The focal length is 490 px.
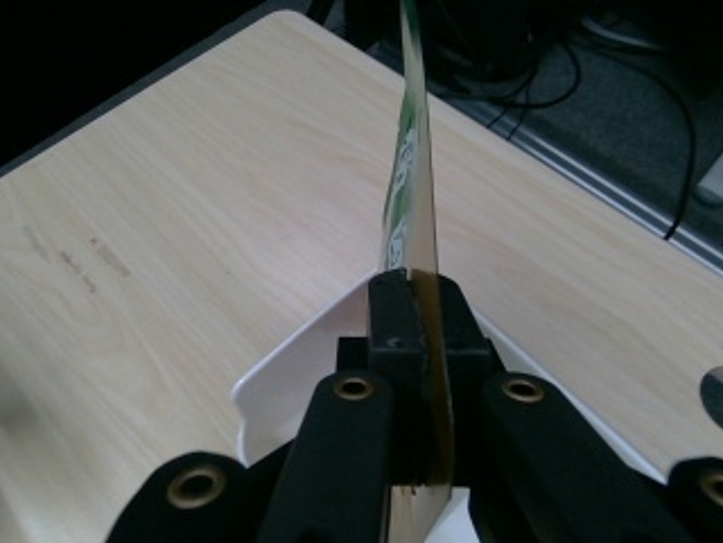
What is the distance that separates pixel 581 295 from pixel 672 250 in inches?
3.45

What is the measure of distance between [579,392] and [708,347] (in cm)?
10.2

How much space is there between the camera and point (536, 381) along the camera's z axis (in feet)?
0.237

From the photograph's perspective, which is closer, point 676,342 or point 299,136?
point 676,342

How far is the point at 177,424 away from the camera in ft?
1.071

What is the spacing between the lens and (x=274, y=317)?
0.361 meters

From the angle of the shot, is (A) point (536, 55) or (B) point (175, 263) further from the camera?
(A) point (536, 55)

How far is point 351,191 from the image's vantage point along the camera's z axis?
0.416 m

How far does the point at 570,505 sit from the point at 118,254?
40.4 cm

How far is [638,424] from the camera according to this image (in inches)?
12.73

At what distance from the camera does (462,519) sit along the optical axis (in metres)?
0.294

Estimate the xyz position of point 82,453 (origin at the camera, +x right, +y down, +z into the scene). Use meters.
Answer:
(-0.183, 0.119, 0.319)

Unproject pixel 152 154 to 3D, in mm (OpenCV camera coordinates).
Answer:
(-187, -104, 438)

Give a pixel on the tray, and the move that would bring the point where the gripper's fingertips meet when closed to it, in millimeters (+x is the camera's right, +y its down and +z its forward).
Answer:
(303, 365), offset (-41, 48, 171)

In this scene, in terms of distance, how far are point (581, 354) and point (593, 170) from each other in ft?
3.508

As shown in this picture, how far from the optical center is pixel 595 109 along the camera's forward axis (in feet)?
4.480

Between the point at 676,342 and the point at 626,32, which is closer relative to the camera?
the point at 676,342

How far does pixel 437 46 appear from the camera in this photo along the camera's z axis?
140.0cm

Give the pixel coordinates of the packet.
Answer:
[416, 184]
